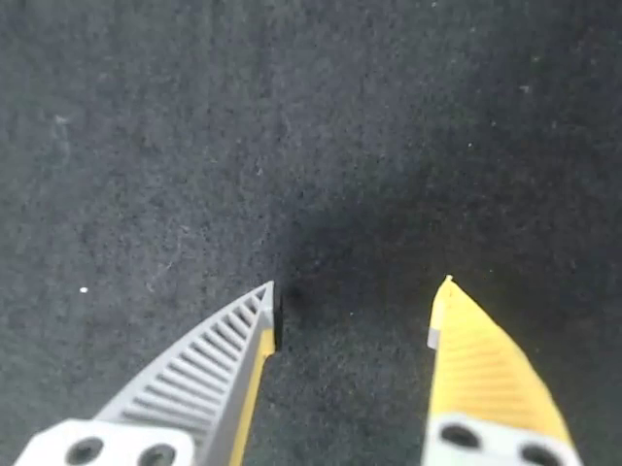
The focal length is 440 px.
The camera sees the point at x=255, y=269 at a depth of 124 millimeters.
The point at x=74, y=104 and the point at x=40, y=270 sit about 48 millimeters from each other.
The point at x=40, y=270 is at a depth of 127 millimeters.
